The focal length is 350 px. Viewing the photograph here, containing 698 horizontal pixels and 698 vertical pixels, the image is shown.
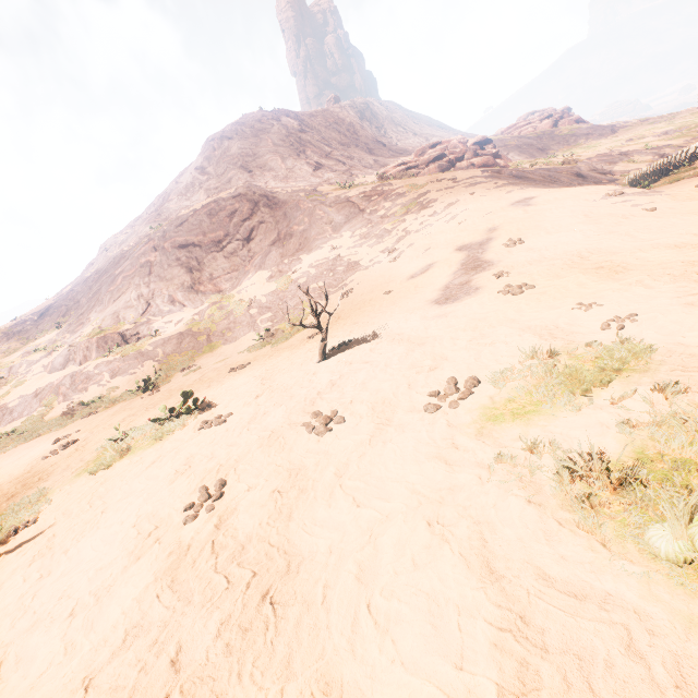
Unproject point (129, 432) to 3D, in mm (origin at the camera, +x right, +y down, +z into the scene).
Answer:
(-5446, 2068, 8648)

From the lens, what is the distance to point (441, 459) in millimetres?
3471

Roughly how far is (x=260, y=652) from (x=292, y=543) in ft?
2.95

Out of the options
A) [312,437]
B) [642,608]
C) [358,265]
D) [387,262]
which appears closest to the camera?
[642,608]

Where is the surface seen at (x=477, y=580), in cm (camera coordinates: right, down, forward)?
(81, 147, 221)

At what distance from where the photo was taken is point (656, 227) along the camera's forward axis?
28.2 feet

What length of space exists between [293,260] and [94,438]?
14.9 meters

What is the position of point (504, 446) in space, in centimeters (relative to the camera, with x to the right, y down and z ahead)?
(149, 93, 334)

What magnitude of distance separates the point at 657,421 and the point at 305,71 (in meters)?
97.2

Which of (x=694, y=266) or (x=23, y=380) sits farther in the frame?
(x=23, y=380)

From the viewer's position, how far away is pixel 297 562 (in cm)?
292

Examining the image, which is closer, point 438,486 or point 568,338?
point 438,486

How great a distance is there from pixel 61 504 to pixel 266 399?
387 cm

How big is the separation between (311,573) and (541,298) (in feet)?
21.8

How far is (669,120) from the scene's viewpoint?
149 ft

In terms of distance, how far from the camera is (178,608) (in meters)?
2.90

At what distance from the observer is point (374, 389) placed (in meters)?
5.83

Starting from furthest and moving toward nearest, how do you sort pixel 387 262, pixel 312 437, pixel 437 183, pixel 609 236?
pixel 437 183 > pixel 387 262 > pixel 609 236 > pixel 312 437

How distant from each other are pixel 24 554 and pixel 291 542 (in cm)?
440

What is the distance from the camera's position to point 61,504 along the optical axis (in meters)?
6.06

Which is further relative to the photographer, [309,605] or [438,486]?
[438,486]

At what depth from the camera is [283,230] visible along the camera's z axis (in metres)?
24.5

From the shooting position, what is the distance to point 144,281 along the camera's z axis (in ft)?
82.6
